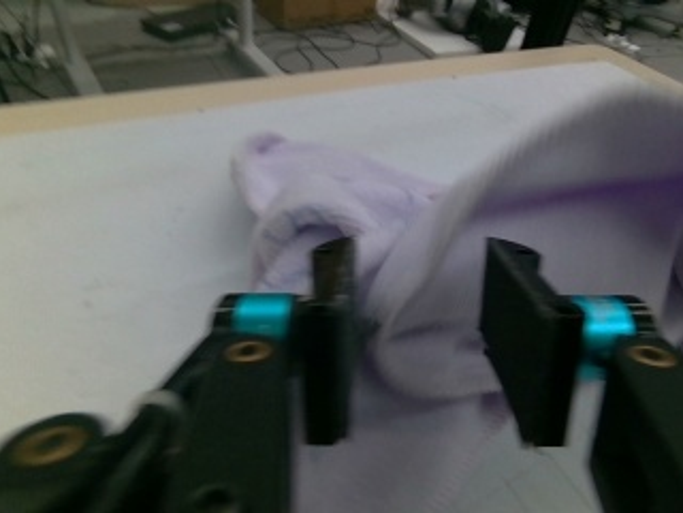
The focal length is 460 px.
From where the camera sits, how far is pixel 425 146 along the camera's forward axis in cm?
28.8

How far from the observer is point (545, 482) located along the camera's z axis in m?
0.146

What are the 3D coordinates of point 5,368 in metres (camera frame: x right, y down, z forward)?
(-0.112, 0.038, 0.163)

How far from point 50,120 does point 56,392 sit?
0.620 feet

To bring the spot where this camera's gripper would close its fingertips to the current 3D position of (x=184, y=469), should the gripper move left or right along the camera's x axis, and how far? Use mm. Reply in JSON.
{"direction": "left", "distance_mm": 35}

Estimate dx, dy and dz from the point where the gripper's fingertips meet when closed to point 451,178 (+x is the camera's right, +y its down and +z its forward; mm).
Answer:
(46, -53, 152)

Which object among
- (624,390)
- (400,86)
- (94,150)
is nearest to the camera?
(624,390)

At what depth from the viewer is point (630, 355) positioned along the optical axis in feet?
0.211

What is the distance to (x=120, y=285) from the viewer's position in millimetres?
192

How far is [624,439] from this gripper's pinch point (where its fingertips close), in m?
0.058

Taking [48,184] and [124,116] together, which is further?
[124,116]

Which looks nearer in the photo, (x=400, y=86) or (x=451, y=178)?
(x=451, y=178)

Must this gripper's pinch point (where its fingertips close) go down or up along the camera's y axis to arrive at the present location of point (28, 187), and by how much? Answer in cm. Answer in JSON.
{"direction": "up", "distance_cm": 4.1}

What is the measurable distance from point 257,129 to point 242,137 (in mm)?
13

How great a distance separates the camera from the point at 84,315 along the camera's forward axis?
0.181 metres

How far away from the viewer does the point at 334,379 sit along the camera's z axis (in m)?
0.075

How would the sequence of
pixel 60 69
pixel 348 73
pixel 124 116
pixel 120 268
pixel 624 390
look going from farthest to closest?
1. pixel 60 69
2. pixel 348 73
3. pixel 124 116
4. pixel 120 268
5. pixel 624 390

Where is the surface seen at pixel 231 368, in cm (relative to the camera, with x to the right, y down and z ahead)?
(-1.5, 1.5, 6.5)

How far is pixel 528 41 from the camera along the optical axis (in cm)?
119.9

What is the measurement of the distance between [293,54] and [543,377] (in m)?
2.056

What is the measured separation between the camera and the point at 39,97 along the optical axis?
1.467 metres

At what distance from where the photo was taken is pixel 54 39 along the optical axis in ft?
5.482

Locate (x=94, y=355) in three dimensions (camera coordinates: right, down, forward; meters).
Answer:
(-0.086, 0.035, 0.169)

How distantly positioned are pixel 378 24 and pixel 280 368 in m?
2.509

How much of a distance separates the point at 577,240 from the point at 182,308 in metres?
0.144

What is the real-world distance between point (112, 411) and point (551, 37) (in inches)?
52.41

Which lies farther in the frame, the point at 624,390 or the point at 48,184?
the point at 48,184
